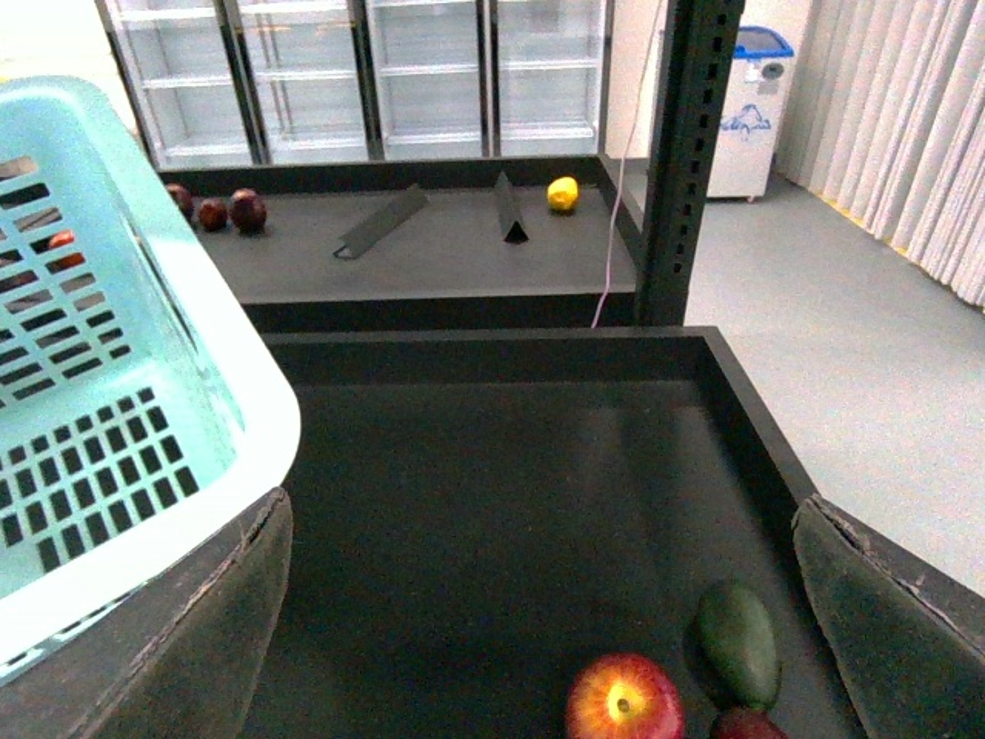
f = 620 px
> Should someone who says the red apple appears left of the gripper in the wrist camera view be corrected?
yes
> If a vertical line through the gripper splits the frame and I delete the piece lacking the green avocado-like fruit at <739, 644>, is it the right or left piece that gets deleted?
left
